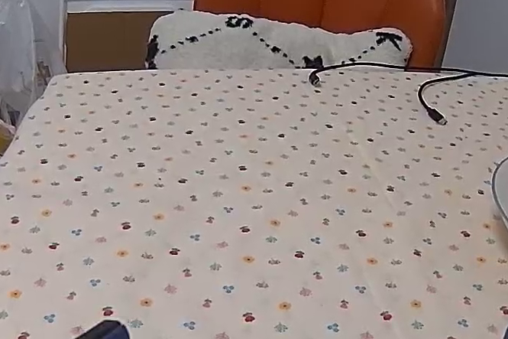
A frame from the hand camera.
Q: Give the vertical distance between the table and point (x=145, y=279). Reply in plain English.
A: Relative to the table, the height of point (x=145, y=279) is 0.0cm.
